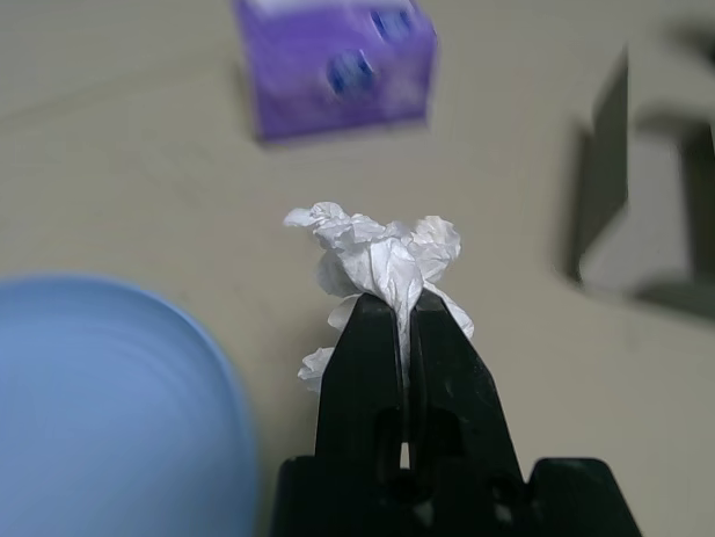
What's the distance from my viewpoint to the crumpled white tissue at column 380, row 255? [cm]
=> 11.4
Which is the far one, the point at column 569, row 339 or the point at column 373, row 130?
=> point at column 373, row 130
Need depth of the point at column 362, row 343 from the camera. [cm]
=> 9.4
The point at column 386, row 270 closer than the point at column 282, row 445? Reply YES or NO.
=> YES.
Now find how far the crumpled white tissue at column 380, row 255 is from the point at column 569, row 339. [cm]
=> 13.7
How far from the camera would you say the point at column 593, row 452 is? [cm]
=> 17.6
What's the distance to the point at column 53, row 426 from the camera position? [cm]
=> 17.3
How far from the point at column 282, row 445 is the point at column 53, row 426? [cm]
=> 8.7
